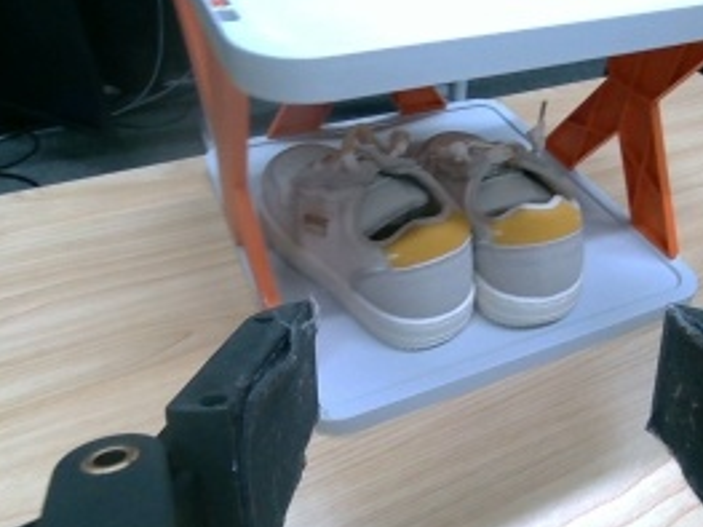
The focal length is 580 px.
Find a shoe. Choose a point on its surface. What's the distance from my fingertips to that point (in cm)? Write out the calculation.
Where the fingertips would meet: pixel (480, 349), depth ≈ 11.4 cm
Shoe: pixel (364, 223), depth ≈ 27.6 cm
Ahead = object depth − fingertip depth = 27.6 − 11.4 = 16.2 cm
Right of the fingertips ≈ -4.1 cm
Down from the fingertips ≈ -4.9 cm
Total distance = √(ahead² + right² + down²) = √(16.2² + (-4.1)² + (-4.9)²) = 17.4 cm
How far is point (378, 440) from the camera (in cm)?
26.8
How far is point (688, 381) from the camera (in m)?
0.090
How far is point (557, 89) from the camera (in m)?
0.541
